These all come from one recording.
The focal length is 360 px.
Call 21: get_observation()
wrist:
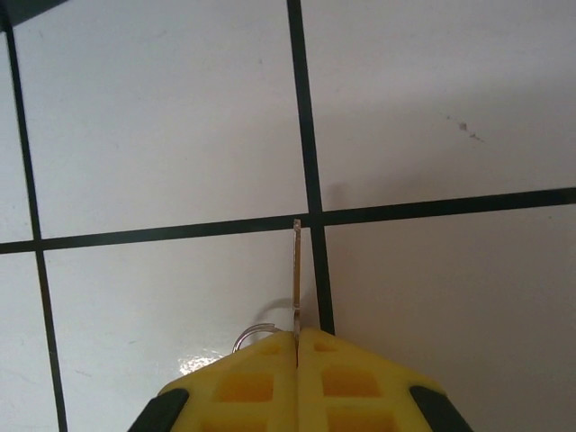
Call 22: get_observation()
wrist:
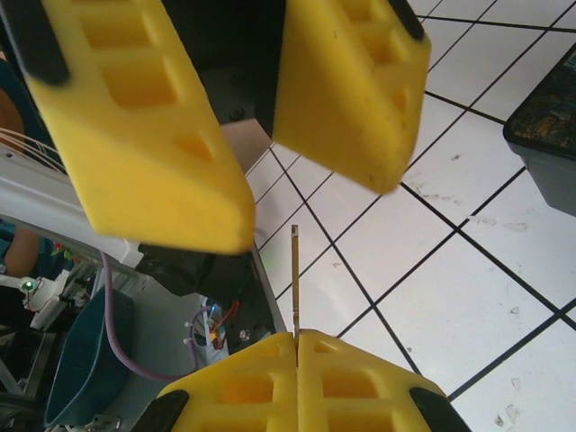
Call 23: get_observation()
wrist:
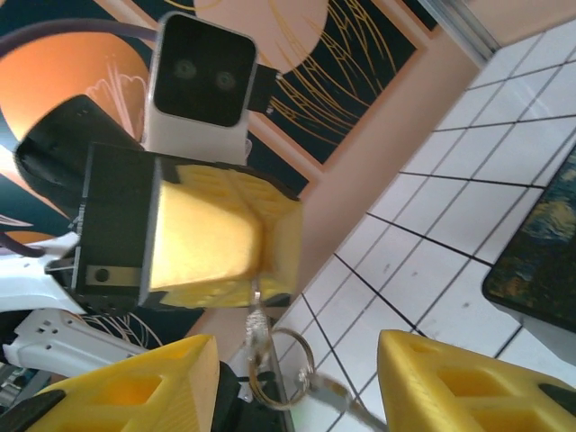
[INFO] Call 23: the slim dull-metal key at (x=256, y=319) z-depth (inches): 3.8
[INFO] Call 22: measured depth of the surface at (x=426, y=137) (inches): 15.2
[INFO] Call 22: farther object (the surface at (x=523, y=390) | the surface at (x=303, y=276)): surface at (x=303, y=276)
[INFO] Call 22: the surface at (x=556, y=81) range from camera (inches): 8.3
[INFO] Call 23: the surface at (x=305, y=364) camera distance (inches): 20.4
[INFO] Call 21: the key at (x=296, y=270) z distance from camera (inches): 3.9
